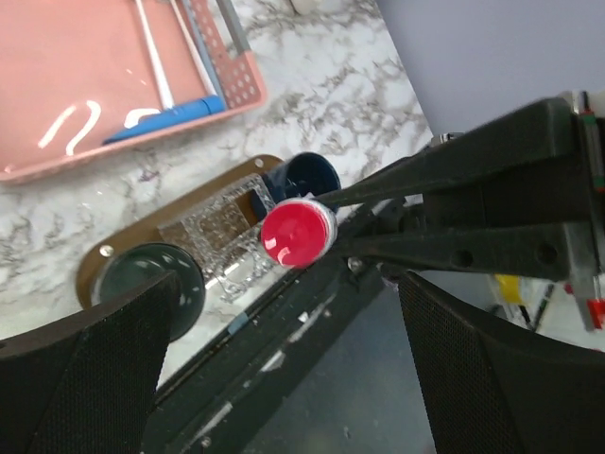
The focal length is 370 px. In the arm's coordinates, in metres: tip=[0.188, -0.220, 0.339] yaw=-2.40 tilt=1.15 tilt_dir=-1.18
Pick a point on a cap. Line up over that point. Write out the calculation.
Cap: at (296, 234)
Going straight down, the gripper lands at: (116, 285)
Gap right in the picture ≈ 0.001 m
Gap up in the picture ≈ 0.018 m
Picture right, in the arm's axes = (cos(yaw), sin(yaw)) = (cos(-2.40), sin(-2.40)) = (-0.737, -0.675)
Picture up, in the arm's axes = (-sin(yaw), cos(yaw)) = (0.675, -0.737)
Move = gap right × picture right + gap up × picture up = 0.001 × (-0.737, -0.675) + 0.018 × (0.675, -0.737) = (0.011, -0.014) m
New position = tip + move = (0.188, -0.220) + (0.011, -0.014) = (0.199, -0.234) m
Distance to move = √(0.011² + (-0.014)²) = 0.018 m
Lined up already (within 0.02 m)? 0.018 < 0.02, so yes
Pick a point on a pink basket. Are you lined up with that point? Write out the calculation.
Pink basket: at (241, 80)
Going straight down, the gripper lands at: (116, 285)
Gap right in the picture ≈ 0.110 m
Gap up in the picture ≈ 0.252 m
Picture right, in the arm's axes = (cos(yaw), sin(yaw)) = (cos(-2.40), sin(-2.40)) = (-0.737, -0.675)
Picture up, in the arm's axes = (-sin(yaw), cos(yaw)) = (0.675, -0.737)
Move = gap right × picture right + gap up × picture up = 0.110 × (-0.737, -0.675) + 0.252 × (0.675, -0.737) = (0.089, -0.260) m
New position = tip + move = (0.188, -0.220) + (0.089, -0.260) = (0.277, -0.480) m
Distance to move = √(0.089² + (-0.260)²) = 0.275 m
Lined up (within 0.02 m)? 0.275 ≥ 0.02, so no
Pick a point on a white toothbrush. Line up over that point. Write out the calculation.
White toothbrush: at (154, 59)
Going straight down, the gripper lands at: (116, 285)
Gap right in the picture ≈ 0.017 m
Gap up in the picture ≈ 0.267 m
Picture right, in the arm's axes = (cos(yaw), sin(yaw)) = (cos(-2.40), sin(-2.40)) = (-0.737, -0.675)
Picture up, in the arm's axes = (-sin(yaw), cos(yaw)) = (0.675, -0.737)
Move = gap right × picture right + gap up × picture up = 0.017 × (-0.737, -0.675) + 0.267 × (0.675, -0.737) = (0.168, -0.208) m
New position = tip + move = (0.188, -0.220) + (0.168, -0.208) = (0.356, -0.428) m
Distance to move = √(0.168² + (-0.208)²) = 0.267 m
Lined up already (within 0.02 m)? 0.267 ≥ 0.02, so no
